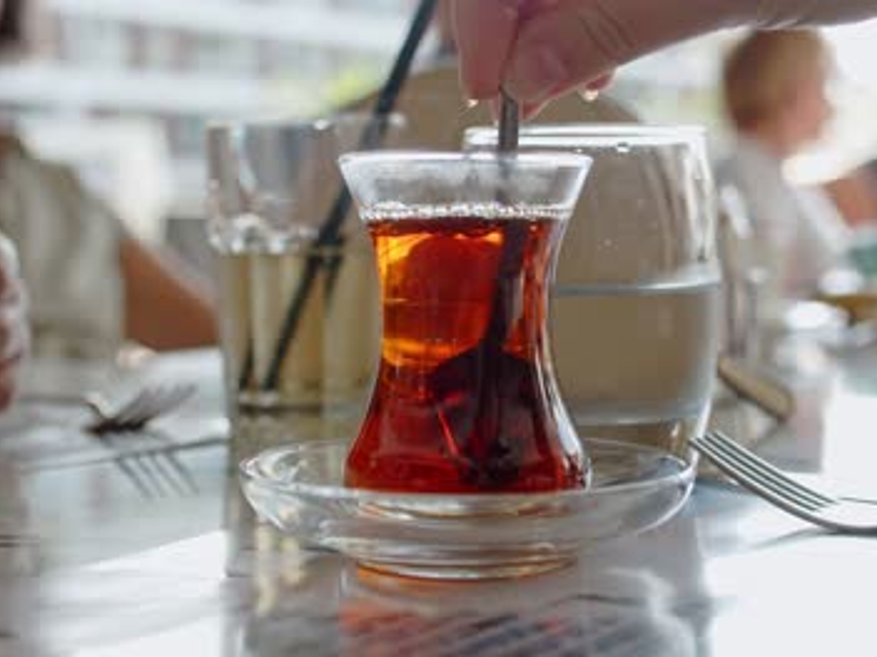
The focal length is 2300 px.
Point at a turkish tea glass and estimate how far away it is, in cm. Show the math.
Pixel: (464, 322)
Endpoints: (464, 155), (467, 491)
Span in the image = √((467 - 464)² + (491 - 155)²) = 336 px
Real span ≈ 8.5 cm
Depth = focal length × real span / span in the image = 2300 × 8.5 / 336 = 58.2 cm
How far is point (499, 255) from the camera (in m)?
0.582
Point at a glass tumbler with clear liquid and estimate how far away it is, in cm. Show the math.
Pixel: (636, 282)
Endpoints: (624, 125), (649, 441)
Span in the image = √((649 - 624)² + (441 - 125)²) = 317 px
Real span ≈ 9.3 cm
Depth = focal length × real span / span in the image = 2300 × 9.3 / 317 = 67.5 cm
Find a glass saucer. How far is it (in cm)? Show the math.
Pixel: (467, 516)
Endpoints: (257, 511), (681, 506)
Span in the image = √((681 - 257)² + (511 - 506)²) = 424 px
Real span ≈ 9.9 cm
Depth = focal length × real span / span in the image = 2300 × 9.9 / 424 = 53.7 cm
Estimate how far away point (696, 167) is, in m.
0.684
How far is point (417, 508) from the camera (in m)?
0.530
